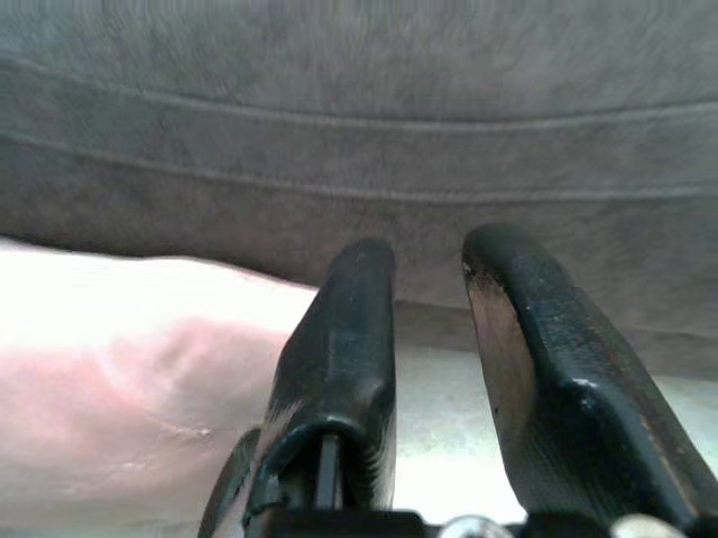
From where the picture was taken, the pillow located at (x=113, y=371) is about 24 cm away.
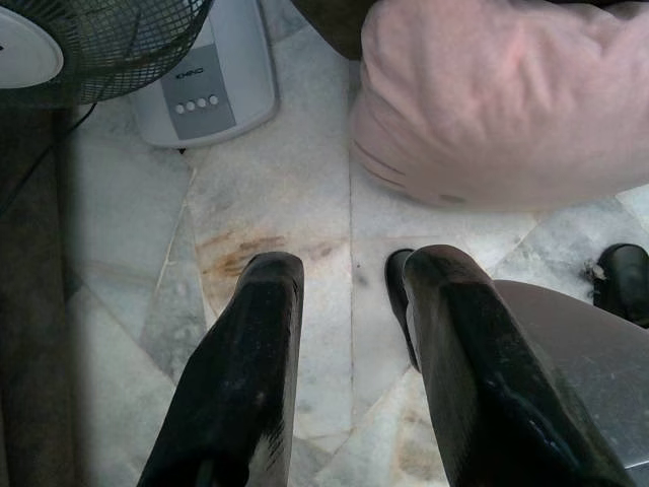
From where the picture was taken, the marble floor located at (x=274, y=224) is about 66 cm away.
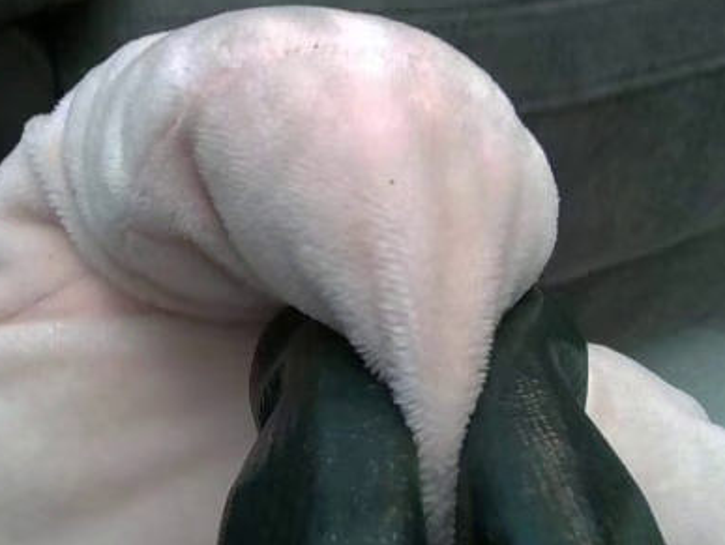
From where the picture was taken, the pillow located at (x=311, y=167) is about 7 cm away.
